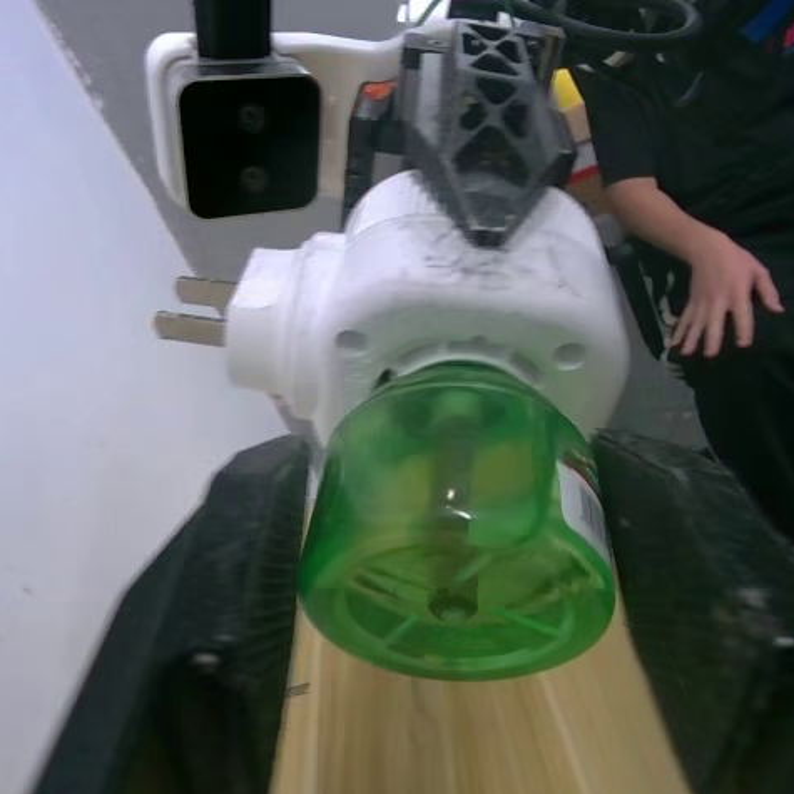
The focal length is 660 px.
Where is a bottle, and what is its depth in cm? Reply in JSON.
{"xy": [458, 529], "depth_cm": 7.4}
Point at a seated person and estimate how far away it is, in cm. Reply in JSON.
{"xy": [732, 266], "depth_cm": 85.4}
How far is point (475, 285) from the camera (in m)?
0.10
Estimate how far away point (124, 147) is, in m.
0.63
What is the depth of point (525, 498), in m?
0.08
